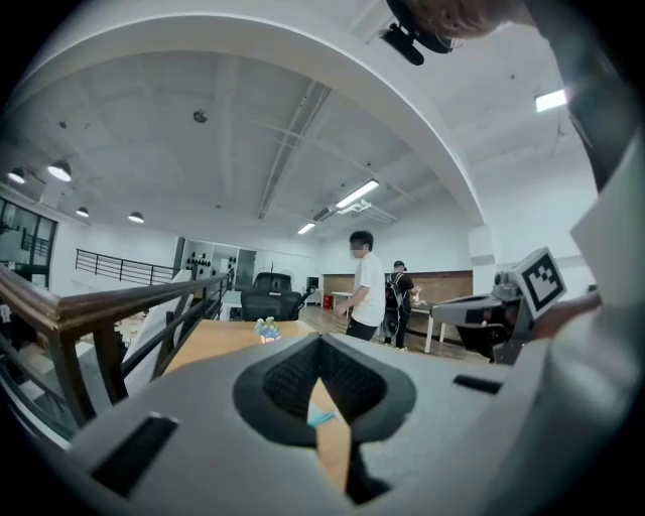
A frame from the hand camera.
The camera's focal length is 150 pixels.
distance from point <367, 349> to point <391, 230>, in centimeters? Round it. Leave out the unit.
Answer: 441
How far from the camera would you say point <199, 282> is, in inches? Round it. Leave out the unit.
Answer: 42
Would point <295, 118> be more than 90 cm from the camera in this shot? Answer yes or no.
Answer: Yes.
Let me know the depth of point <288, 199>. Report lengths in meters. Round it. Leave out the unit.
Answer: 4.28
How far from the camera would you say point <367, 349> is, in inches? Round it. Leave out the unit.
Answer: 3
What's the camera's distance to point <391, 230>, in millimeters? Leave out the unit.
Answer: 3964
